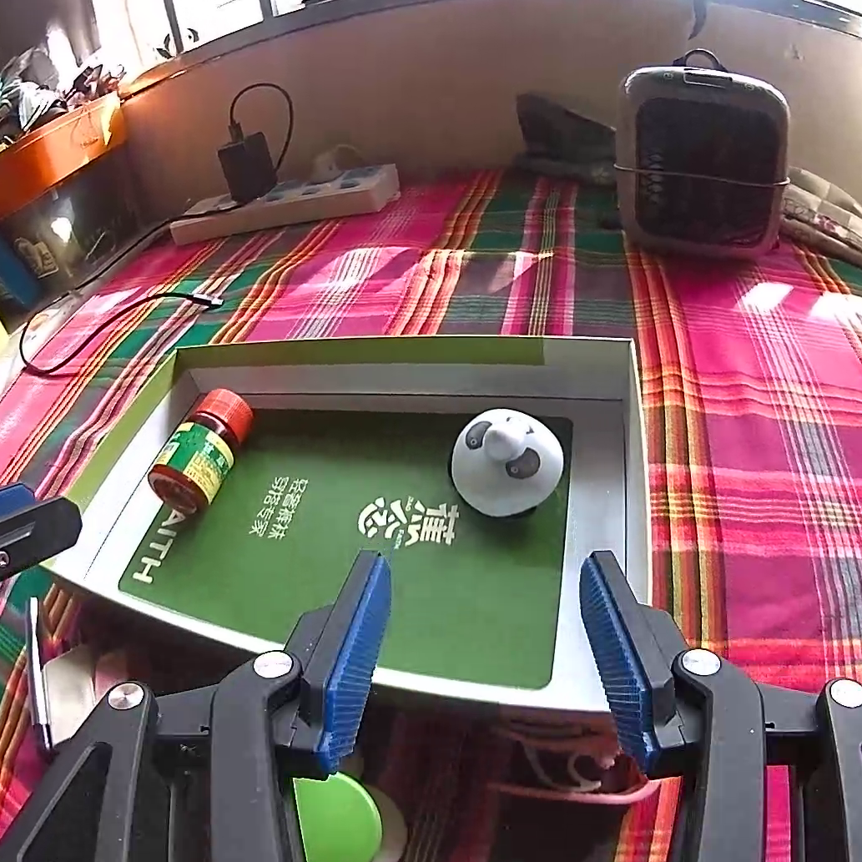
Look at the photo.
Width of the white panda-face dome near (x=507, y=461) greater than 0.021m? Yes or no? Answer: Yes
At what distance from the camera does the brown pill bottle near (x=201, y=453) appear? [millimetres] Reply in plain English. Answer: The brown pill bottle near (x=201, y=453) has a depth from the camera of 200mm.
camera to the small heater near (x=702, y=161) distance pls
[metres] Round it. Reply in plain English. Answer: The small heater near (x=702, y=161) is at a depth of 0.27m.
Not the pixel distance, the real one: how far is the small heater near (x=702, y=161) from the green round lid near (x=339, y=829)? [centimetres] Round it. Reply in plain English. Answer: The vector from the small heater near (x=702, y=161) to the green round lid near (x=339, y=829) has a length of 37cm.
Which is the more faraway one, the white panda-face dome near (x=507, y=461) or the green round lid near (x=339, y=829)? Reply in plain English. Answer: Of the two, the white panda-face dome near (x=507, y=461) and the green round lid near (x=339, y=829), the farther is the white panda-face dome.
